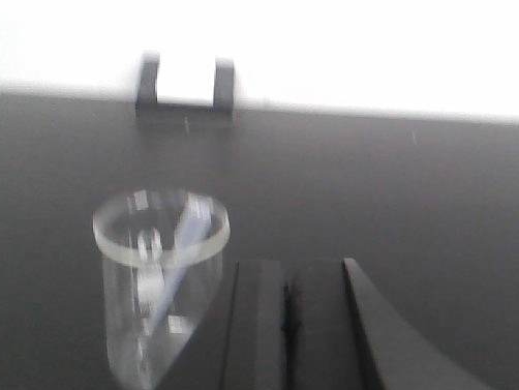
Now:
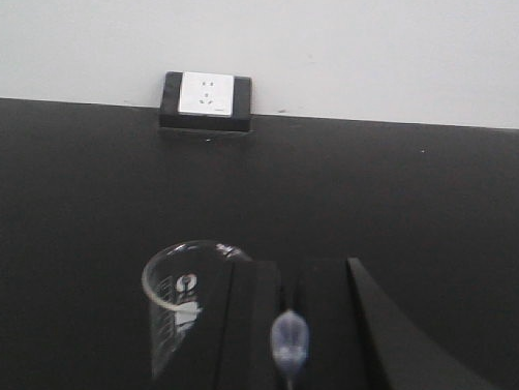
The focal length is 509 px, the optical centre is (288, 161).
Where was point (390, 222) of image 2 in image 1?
[381, 204]
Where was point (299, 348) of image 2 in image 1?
moved
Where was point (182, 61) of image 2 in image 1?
[162, 48]
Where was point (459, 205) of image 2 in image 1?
[454, 189]
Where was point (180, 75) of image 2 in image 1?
[159, 62]
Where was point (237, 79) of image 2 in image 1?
[219, 68]
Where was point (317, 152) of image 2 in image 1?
[304, 140]
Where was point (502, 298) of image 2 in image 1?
[506, 276]
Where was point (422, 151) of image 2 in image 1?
[413, 141]
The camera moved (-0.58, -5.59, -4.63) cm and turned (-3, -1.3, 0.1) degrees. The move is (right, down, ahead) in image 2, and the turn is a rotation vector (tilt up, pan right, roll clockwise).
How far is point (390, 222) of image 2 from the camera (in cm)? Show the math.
Same point in image 1: (381, 204)
Lens distortion: small
Corrected for the turn = (381, 204) rotated by (3, 1.3, -0.1) degrees = (393, 177)
Disparity in y = 177 - 222 = -45 px
Pixels from centre = 177 - 161 = 16 px
Depth = (focal length * move down - pixels from centre * move ahead) / disparity = (509 * (-5.59) - 16 * (-4.63)) / (-45) = (-2845.31 - (-74.08)) / (-45) = -2771.23 / (-45) = 61.6 cm
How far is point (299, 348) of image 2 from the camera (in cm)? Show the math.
Same point in image 1: it moved, so can't triangulate
Depth by eye ≈ 8.8 cm
